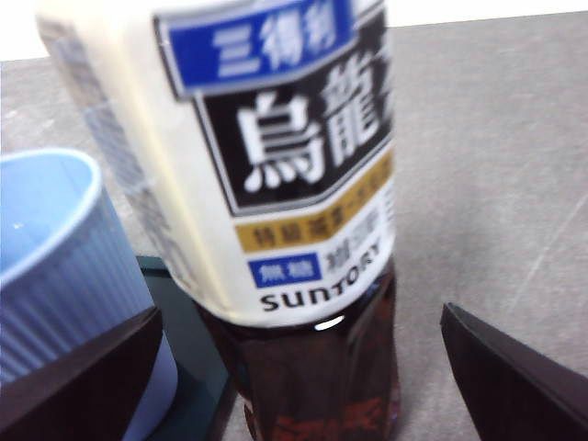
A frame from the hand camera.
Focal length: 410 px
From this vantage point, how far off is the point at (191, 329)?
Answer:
21.3 centimeters.
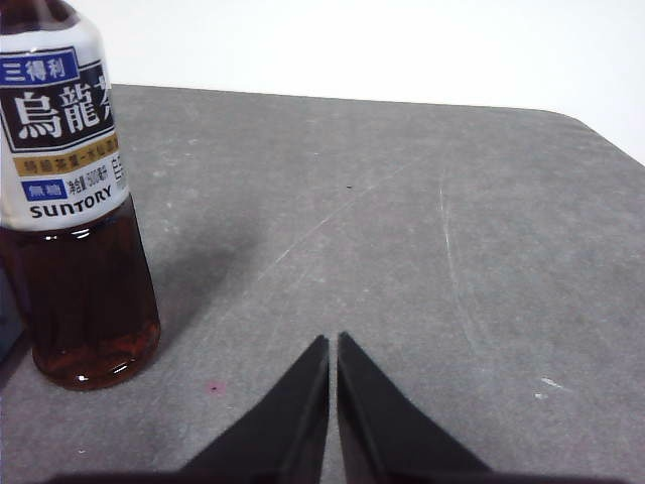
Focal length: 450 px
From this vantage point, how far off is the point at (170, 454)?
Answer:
21.2 centimeters.
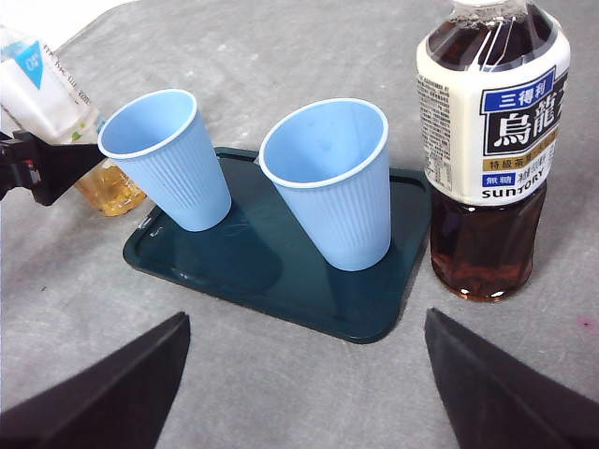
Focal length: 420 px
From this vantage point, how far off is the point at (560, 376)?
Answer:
24.4 centimeters.
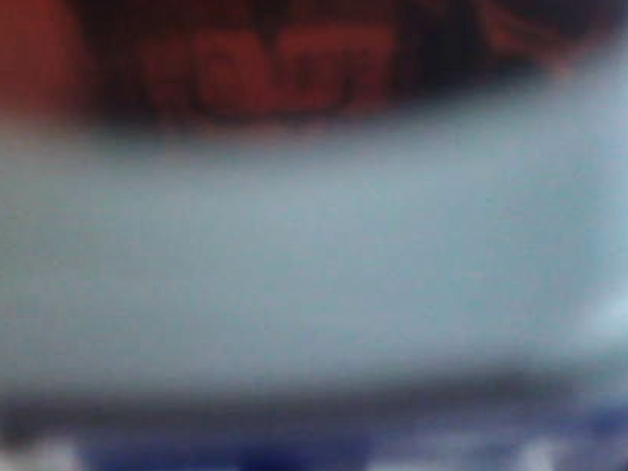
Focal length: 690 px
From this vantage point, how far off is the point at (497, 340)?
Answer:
23.4 centimeters.
